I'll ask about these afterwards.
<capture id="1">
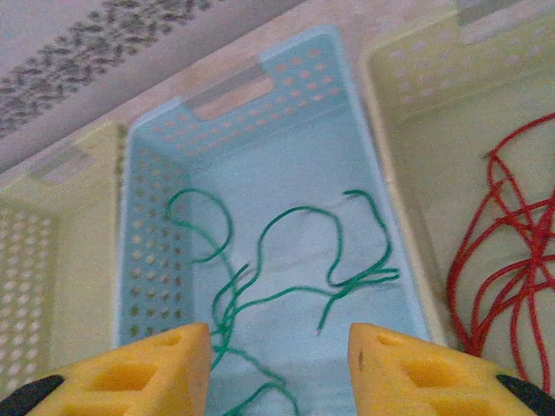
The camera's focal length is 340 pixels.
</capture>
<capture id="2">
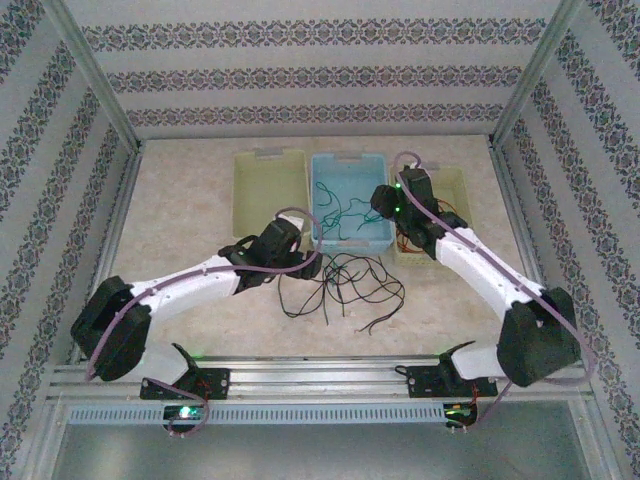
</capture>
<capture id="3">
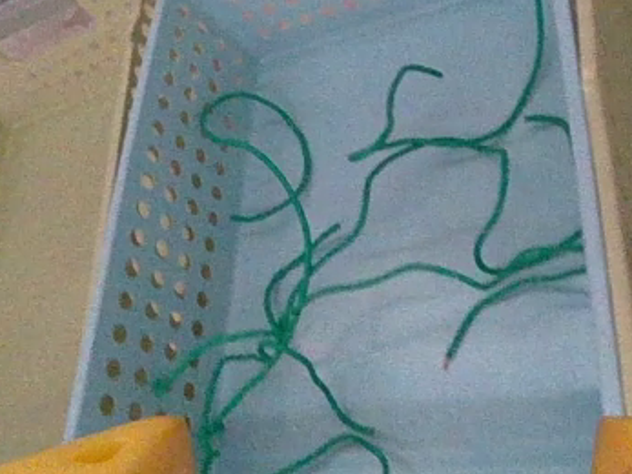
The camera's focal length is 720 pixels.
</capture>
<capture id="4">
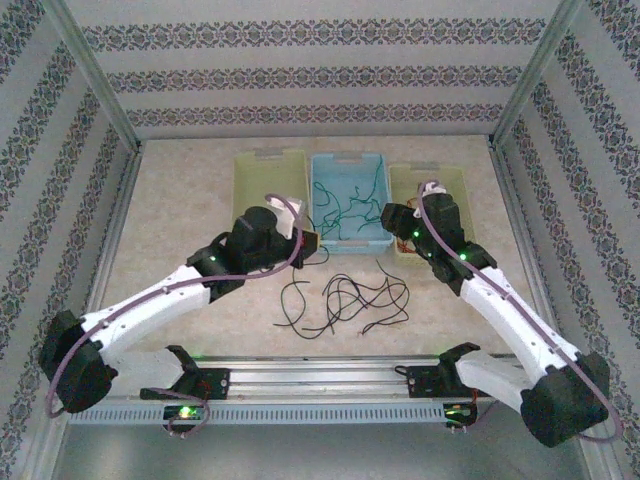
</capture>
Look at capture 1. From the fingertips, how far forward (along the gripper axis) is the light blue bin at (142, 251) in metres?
0.177
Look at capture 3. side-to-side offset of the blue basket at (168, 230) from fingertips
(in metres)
left 0.105
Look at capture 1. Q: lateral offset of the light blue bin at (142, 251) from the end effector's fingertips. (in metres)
left 0.114
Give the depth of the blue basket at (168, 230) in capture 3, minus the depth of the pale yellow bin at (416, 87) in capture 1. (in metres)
0.087
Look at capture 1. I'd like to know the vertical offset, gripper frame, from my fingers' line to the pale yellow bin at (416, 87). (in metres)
up 0.045
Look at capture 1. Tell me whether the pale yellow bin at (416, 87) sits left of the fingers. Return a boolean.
False
